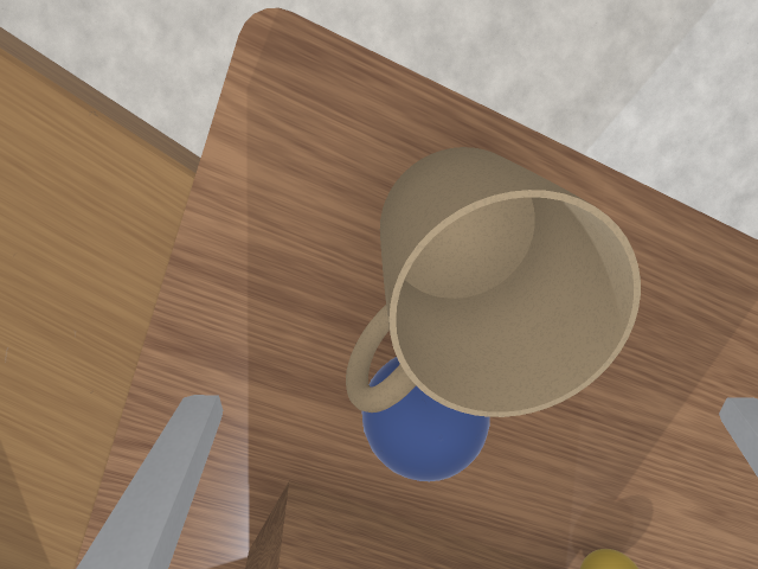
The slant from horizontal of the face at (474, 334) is 88°.
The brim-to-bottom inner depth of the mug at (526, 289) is 88 mm.
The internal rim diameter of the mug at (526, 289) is 79 mm.
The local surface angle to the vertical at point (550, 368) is 1°.
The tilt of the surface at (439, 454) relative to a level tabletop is 7°.
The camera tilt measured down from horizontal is 65°.
